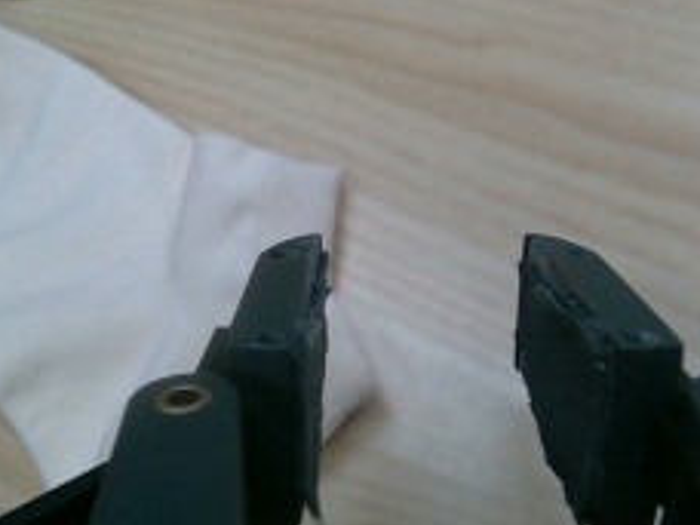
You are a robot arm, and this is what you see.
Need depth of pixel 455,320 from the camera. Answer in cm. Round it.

Approx. 15 centimetres.

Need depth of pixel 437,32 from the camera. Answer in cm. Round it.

Approx. 19 centimetres.

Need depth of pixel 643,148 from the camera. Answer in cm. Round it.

Approx. 16 centimetres.

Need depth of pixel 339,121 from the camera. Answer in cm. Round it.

Approx. 18 centimetres.

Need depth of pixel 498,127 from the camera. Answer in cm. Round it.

Approx. 17 centimetres.

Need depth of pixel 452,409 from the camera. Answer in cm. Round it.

Approx. 14 centimetres.

